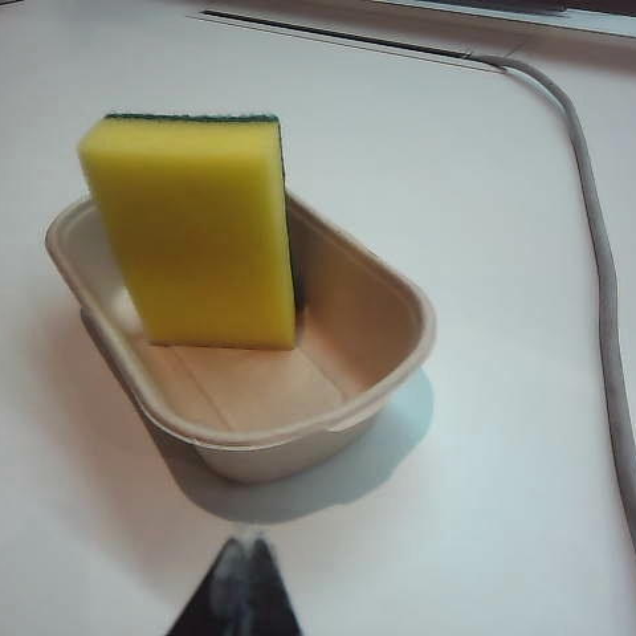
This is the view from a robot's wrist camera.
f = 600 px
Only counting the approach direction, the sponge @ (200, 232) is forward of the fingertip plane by 15.3 cm.
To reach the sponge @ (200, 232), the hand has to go left.
